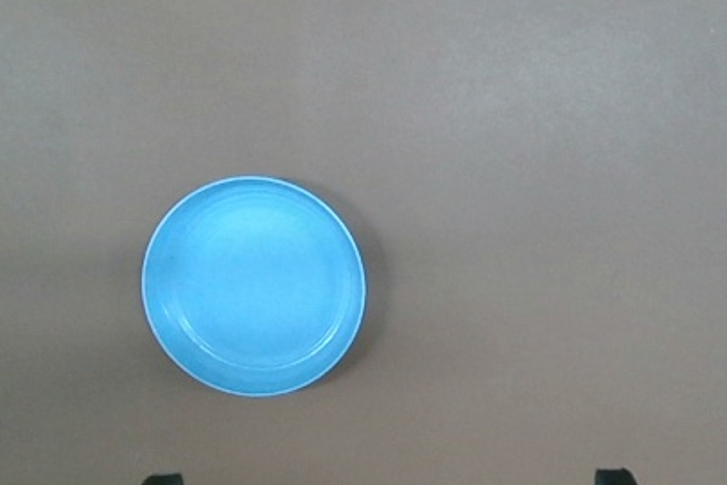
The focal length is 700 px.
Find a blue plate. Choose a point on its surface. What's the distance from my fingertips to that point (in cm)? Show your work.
Where the fingertips would meet: pixel (391, 484), depth ~ 16.4 cm
Blue plate: pixel (250, 272), depth ~ 62.3 cm
Ahead = object depth - fingertip depth = 62.3 - 16.4 = 45.9 cm
Right of the fingertips ~ -15.6 cm
Down from the fingertips ~ -2.3 cm
Total distance = sqrt(ahead**2 + right**2 + down**2) = sqrt(45.9**2 + (-15.6)**2 + (-2.3)**2) = 48.5 cm
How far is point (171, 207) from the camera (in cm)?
62.4
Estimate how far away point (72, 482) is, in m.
0.655
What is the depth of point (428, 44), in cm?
60.6
